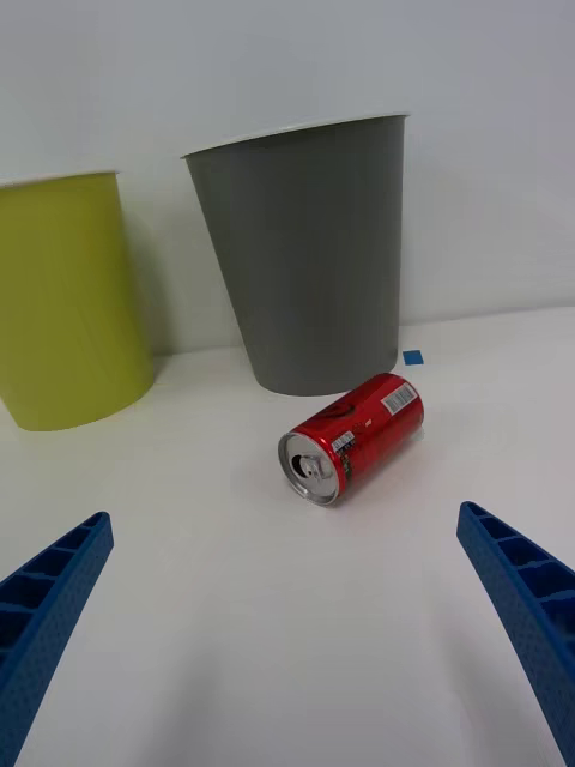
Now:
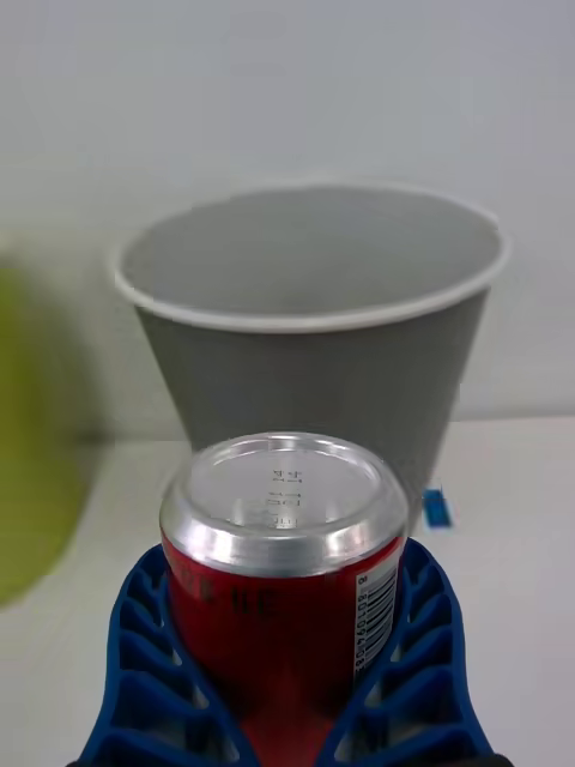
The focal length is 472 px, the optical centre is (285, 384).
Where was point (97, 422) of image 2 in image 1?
[164, 344]
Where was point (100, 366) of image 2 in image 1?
[167, 292]
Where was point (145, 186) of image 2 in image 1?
hidden
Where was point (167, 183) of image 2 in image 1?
hidden
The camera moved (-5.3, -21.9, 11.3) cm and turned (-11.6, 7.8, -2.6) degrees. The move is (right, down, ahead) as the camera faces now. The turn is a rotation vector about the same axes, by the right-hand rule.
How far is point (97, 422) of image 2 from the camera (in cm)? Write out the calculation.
Match in image 1: (164, 344)
Lens distortion: small
With the camera's turn undone = (164, 344) rotated by (11.6, -7.8, 2.6) degrees = (90, 233)
Shift in y = 233 - 422 = -189 px
Pixels from centre = 233 - 384 = -151 px
Depth = (focal length * move down - pixels from centre * move ahead) / shift = (472 * (-21.9) - (-151) * 11.3) / (-189) = (-10336.8 - (-1706.3)) / (-189) = -8630.5 / (-189) = 45.7 cm
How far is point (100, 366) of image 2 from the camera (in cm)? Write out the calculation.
Match in image 1: (167, 292)
Lens distortion: small
With the camera's turn undone = (167, 292) rotated by (11.6, -7.8, 2.6) degrees = (92, 172)
Shift in y = 172 - 366 = -194 px
Pixels from centre = 172 - 384 = -212 px
Depth = (focal length * move down - pixels from centre * move ahead) / shift = (472 * (-21.9) - (-212) * 11.3) / (-194) = (-10336.8 - (-2395.6)) / (-194) = -7941.2 / (-194) = 40.9 cm
